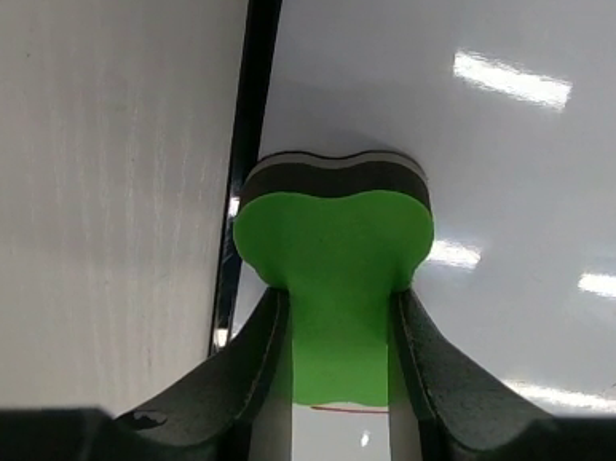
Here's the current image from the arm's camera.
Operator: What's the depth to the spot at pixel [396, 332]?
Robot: Roughly 0.121 metres.
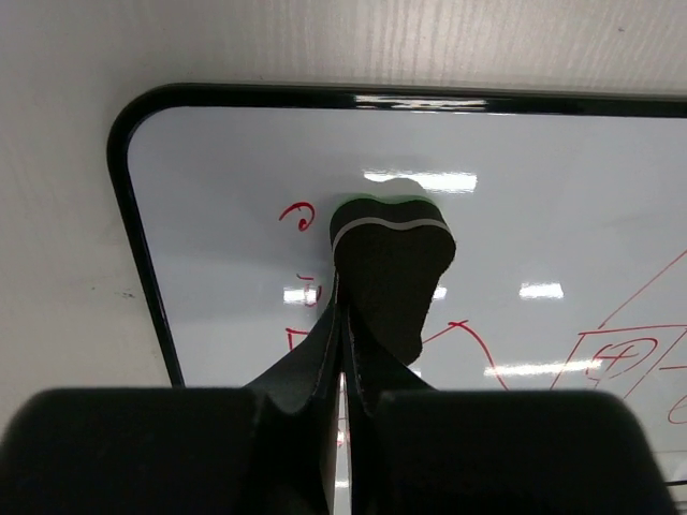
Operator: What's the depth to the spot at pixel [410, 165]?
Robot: Roughly 0.134 metres.
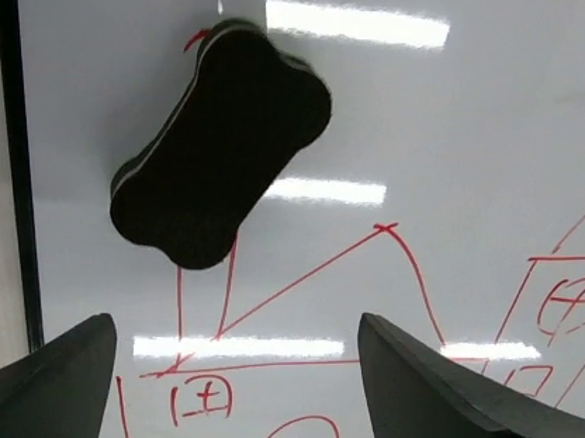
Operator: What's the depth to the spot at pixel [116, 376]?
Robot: Roughly 0.209 metres.
